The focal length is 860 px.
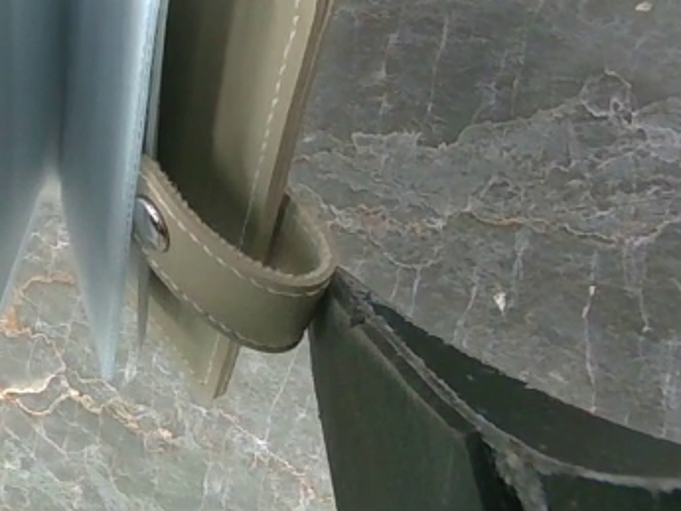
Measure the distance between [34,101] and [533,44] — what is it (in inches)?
5.16

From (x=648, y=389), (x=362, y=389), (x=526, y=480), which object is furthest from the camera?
(x=648, y=389)

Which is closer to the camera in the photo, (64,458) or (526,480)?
(526,480)

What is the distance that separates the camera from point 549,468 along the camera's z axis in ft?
0.23

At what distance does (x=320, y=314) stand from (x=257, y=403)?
0.368 ft

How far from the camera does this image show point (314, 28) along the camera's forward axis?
0.12 m

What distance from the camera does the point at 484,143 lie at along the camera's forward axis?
0.740 ft

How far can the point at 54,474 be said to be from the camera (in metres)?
0.28

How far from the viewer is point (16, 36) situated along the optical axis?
128 mm

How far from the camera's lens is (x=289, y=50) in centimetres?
12.2

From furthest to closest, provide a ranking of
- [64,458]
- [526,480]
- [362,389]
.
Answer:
[64,458] → [362,389] → [526,480]

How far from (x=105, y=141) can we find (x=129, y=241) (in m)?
0.02

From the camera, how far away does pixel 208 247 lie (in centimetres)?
12.4

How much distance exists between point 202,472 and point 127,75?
159 mm

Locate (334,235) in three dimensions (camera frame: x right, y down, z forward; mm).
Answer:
(-3, -6, 242)

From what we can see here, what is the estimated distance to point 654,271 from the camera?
0.665 feet

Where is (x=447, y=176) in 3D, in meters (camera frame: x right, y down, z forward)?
(0.026, -0.021, 0.229)

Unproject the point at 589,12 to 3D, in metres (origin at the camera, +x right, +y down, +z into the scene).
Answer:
(0.058, -0.059, 0.218)

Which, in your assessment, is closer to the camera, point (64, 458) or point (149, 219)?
point (149, 219)

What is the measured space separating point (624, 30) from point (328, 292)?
0.12 meters

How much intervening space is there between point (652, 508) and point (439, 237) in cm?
17.5

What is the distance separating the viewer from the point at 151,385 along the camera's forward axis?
0.27 meters

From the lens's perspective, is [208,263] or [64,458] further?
[64,458]
